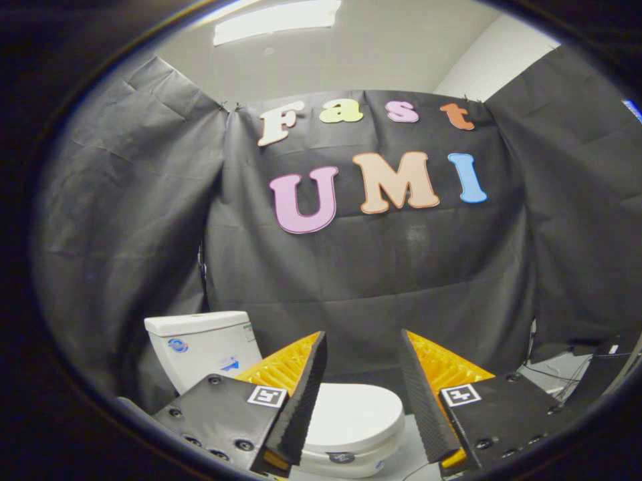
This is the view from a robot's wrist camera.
Question: Range to point (334, 349)? Reply in plain English.
Answer: The depth of point (334, 349) is 0.757 m.

Question: What's the camera depth reading for point (328, 210)? Reply in plain English.
Answer: The distance from the camera to point (328, 210) is 0.873 m.

Question: Checking: how far is point (317, 123) from my camera right now? Reply in plain English.
Answer: The camera sees point (317, 123) at a depth of 0.963 m.

Question: Between point (307, 312) and point (235, 176), how much farther out is the latter? Reply in plain English.
Answer: Behind point (307, 312), at a greater camera distance, sits point (235, 176), by 0.154 m.

